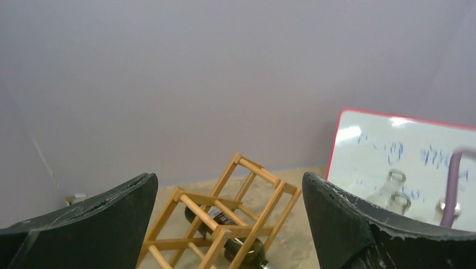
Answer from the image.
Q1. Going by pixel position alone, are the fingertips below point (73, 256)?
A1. No.

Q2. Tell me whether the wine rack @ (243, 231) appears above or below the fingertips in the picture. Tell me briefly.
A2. The wine rack @ (243, 231) appears below the fingertips in the picture.

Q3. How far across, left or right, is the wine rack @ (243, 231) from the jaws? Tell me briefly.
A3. Looks like 12 millimetres right.

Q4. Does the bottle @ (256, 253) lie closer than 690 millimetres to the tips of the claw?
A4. Yes

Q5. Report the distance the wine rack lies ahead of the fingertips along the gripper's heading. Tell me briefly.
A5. It's 82 millimetres.

